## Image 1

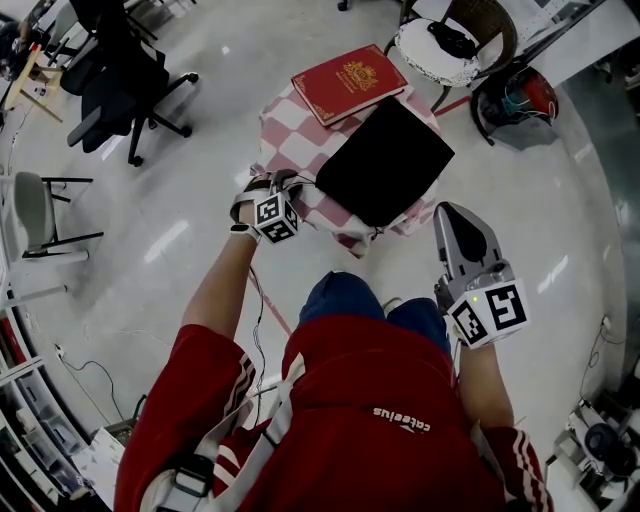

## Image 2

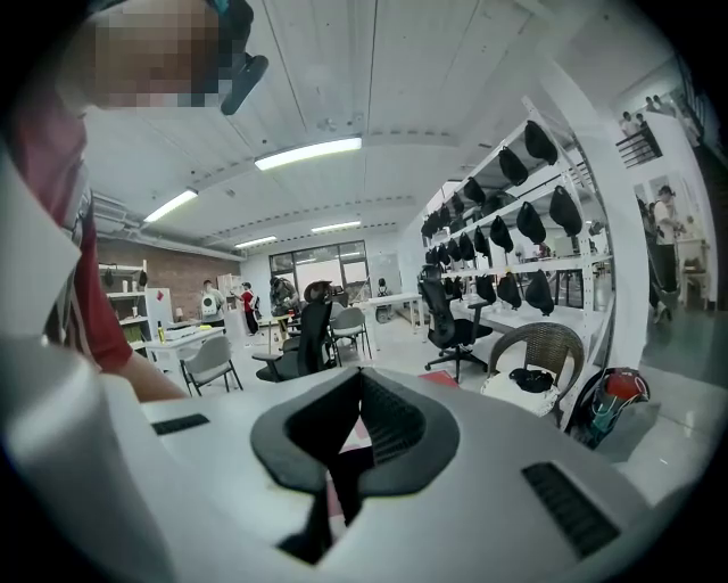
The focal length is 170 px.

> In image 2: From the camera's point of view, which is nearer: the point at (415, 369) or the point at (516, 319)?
point at (516, 319)
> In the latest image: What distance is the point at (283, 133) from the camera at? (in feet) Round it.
5
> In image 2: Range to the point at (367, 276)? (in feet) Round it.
14
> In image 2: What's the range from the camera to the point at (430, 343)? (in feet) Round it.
8
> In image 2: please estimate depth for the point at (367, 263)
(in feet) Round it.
14
